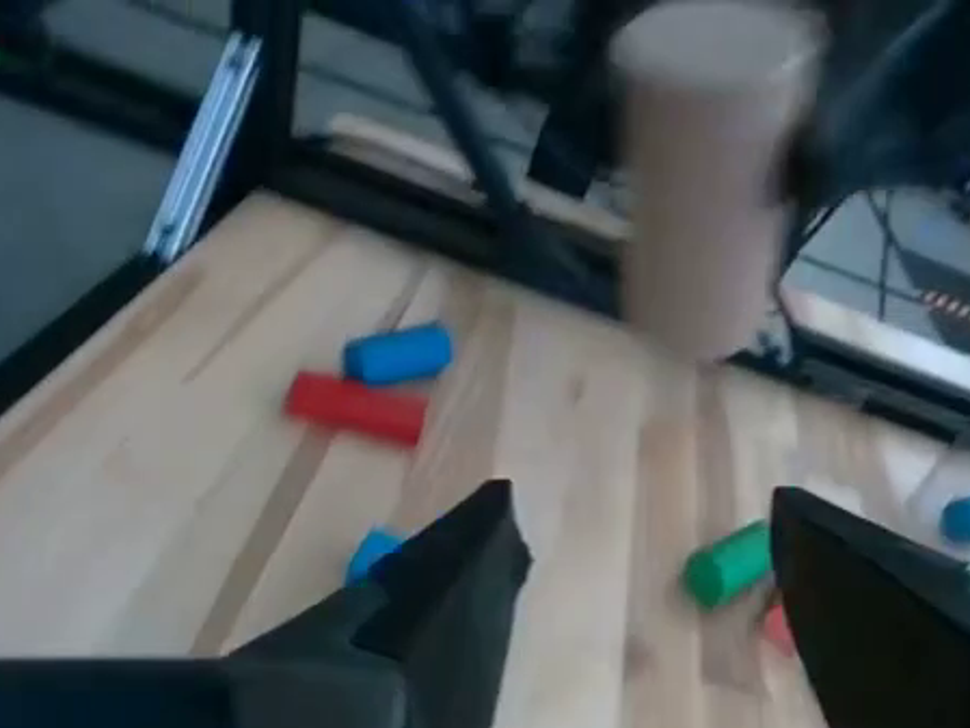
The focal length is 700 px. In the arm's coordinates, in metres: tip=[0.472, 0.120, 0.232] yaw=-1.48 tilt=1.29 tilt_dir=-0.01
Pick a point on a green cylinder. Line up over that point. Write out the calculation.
Green cylinder: at (731, 562)
Spot straight below the gripper: below the image
Error right in the image ≈ 0.143 m
Error up in the image ≈ 0.177 m
Image right, in the arm's axes = (cos(yaw), sin(yaw)) = (cos(-1.48), sin(-1.48)) = (0.091, -0.996)
Image up, in the arm's axes = (-sin(yaw), cos(yaw)) = (0.996, 0.091)
Move = error right × image right + error up × image up = 0.143 × (0.091, -0.996) + 0.177 × (0.996, 0.091) = (0.189, -0.126) m
New position = tip + move = (0.472, 0.120) + (0.189, -0.126) = (0.661, -0.006) m
Distance to move = √(0.189² + (-0.126)²) = 0.227 m
Lined up to begin with (within 0.02 m)? 0.227 ≥ 0.02, so no
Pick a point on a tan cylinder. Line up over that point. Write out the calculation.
Tan cylinder: at (716, 57)
Spot straight below the gripper: below the image
Error right in the image ≈ -0.010 m
Error up in the image ≈ 0.040 m
Image right, in the arm's axes = (cos(yaw), sin(yaw)) = (cos(-1.48), sin(-1.48)) = (0.091, -0.996)
Image up, in the arm's axes = (-sin(yaw), cos(yaw)) = (0.996, 0.091)
Move = error right × image right + error up × image up = -0.010 × (0.091, -0.996) + 0.040 × (0.996, 0.091) = (0.039, 0.014) m
New position = tip + move = (0.472, 0.120) + (0.039, 0.014) = (0.511, 0.134) m
Distance to move = √(0.039² + 0.014²) = 0.041 m
Lined up to begin with (within 0.02 m)? 0.041 ≥ 0.02, so no
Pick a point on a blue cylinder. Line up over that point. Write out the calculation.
Blue cylinder: at (405, 355)
Spot straight below the gripper: below the image
Error right in the image ≈ -0.062 m
Error up in the image ≈ 0.273 m
Image right, in the arm's axes = (cos(yaw), sin(yaw)) = (cos(-1.48), sin(-1.48)) = (0.091, -0.996)
Image up, in the arm's axes = (-sin(yaw), cos(yaw)) = (0.996, 0.091)
Move = error right × image right + error up × image up = -0.062 × (0.091, -0.996) + 0.273 × (0.996, 0.091) = (0.266, 0.087) m
New position = tip + move = (0.472, 0.120) + (0.266, 0.087) = (0.738, 0.207) m
Distance to move = √(0.266² + 0.087²) = 0.280 m
Lined up to begin with (within 0.02 m)? 0.280 ≥ 0.02, so no
